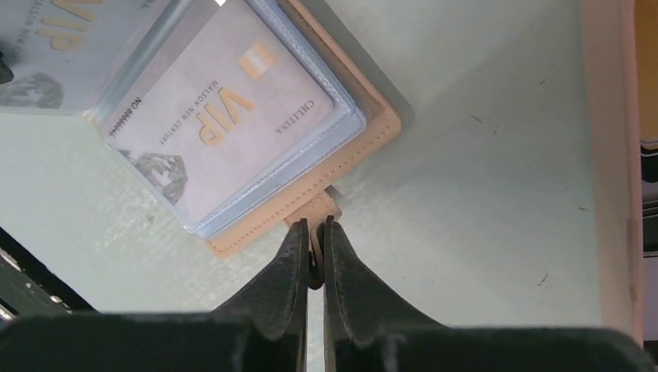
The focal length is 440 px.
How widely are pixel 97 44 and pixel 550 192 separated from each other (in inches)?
6.23

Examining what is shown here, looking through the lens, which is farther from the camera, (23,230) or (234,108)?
(23,230)

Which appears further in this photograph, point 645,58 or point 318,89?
point 318,89

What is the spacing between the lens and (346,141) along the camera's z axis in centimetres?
14.3

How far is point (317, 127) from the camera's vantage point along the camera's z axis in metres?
0.142

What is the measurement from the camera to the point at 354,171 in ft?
0.535

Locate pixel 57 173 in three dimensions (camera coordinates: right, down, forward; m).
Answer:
(-0.129, -0.006, 0.203)

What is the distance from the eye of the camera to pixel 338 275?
9.6cm

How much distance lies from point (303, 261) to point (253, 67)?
0.067 meters

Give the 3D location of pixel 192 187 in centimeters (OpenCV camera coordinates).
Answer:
(-5.2, 0.1, 16.6)

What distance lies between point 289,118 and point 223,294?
11.1 cm

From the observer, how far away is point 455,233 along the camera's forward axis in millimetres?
165

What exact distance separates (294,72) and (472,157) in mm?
67

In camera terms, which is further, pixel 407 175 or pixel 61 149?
pixel 61 149

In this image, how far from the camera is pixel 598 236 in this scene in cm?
15.2

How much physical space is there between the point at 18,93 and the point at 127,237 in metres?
0.089

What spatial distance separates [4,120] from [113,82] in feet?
0.262

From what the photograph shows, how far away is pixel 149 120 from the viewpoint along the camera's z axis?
160 millimetres

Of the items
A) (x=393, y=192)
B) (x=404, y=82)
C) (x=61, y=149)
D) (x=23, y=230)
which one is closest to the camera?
(x=404, y=82)

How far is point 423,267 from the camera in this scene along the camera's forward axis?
0.177m

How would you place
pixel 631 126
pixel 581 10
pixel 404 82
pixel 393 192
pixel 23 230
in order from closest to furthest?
pixel 631 126 → pixel 581 10 → pixel 404 82 → pixel 393 192 → pixel 23 230

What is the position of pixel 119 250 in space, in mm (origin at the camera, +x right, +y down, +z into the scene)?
(-106, 32, 218)

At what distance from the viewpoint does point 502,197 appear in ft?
0.506
